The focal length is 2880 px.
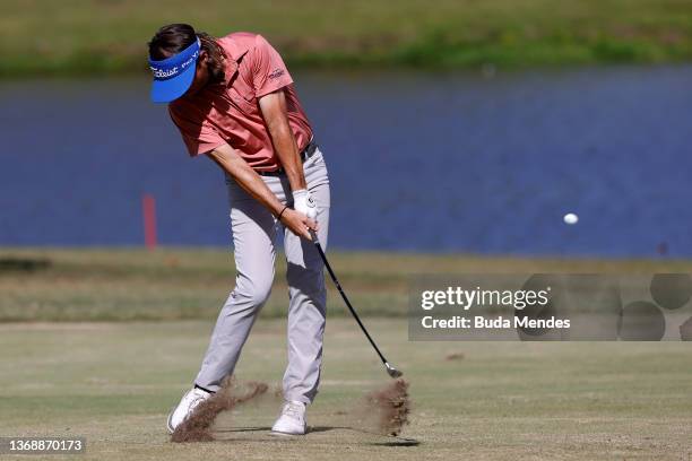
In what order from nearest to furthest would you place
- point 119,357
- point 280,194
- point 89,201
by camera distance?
point 280,194, point 119,357, point 89,201

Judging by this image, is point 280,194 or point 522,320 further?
point 522,320

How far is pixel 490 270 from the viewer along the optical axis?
119 feet

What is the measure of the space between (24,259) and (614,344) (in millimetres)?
18086

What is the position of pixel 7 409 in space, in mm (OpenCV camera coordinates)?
(-1917, 1014, 16297)

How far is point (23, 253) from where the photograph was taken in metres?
41.4

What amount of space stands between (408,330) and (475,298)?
395cm

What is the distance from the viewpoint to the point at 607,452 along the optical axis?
11.8m

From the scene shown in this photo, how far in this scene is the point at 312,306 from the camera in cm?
1330

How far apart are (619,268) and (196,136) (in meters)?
25.6

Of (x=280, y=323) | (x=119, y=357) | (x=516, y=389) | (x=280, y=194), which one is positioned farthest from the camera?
(x=280, y=323)

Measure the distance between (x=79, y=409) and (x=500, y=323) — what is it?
8702 mm

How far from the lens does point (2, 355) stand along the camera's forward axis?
22.1 m

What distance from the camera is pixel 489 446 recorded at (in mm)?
12094

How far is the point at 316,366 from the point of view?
1333cm

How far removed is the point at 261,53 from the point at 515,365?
7.41 meters

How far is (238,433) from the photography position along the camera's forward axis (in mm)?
13453

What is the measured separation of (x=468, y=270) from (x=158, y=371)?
662 inches

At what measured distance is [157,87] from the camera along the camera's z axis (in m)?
12.5

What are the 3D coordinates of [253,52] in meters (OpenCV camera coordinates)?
(-0.41, -0.79, 12.77)

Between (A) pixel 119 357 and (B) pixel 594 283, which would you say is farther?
(B) pixel 594 283

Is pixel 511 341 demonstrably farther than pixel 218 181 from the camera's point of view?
No

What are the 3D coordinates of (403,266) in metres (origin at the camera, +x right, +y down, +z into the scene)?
(0.76, 0.48, 38.44)
